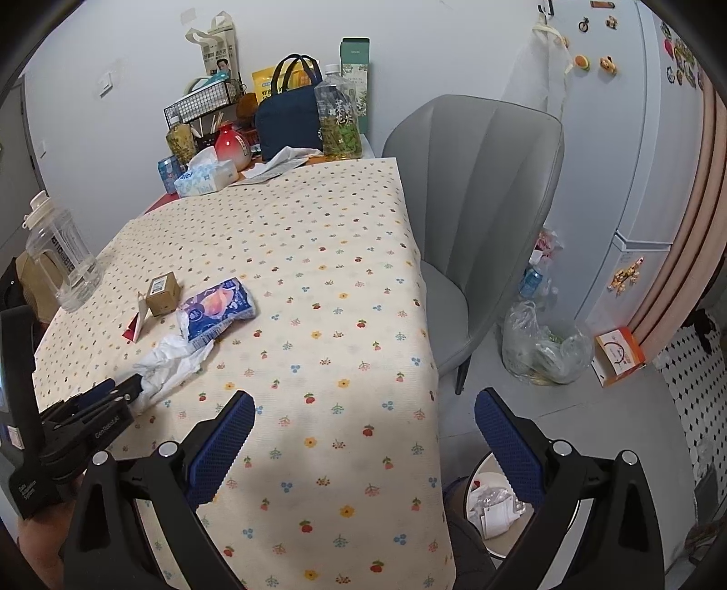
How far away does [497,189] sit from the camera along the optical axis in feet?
1.59

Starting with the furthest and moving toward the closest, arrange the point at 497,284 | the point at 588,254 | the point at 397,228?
the point at 588,254
the point at 497,284
the point at 397,228

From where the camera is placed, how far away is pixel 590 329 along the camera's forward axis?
2.797 ft

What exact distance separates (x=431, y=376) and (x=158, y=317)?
0.29m

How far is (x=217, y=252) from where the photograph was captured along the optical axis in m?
0.33

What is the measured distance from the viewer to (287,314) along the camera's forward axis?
0.24 meters

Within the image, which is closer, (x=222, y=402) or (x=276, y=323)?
(x=222, y=402)

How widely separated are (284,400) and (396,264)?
170 millimetres

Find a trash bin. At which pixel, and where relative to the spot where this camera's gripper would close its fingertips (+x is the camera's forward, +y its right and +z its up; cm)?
(493, 504), offset (36.6, 31.1, -42.6)

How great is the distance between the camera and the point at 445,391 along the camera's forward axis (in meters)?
0.94

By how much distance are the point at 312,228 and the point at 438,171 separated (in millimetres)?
431

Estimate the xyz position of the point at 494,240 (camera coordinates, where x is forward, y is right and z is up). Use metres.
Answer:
(0.500, 0.261, 0.141)

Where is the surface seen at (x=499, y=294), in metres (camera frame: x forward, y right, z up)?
(0.479, 0.254, 0.032)

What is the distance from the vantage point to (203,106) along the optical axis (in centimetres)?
60.8

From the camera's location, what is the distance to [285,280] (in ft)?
0.90

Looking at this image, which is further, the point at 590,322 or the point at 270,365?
the point at 590,322

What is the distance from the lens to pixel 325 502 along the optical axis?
0.13 meters

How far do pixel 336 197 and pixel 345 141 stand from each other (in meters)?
0.22
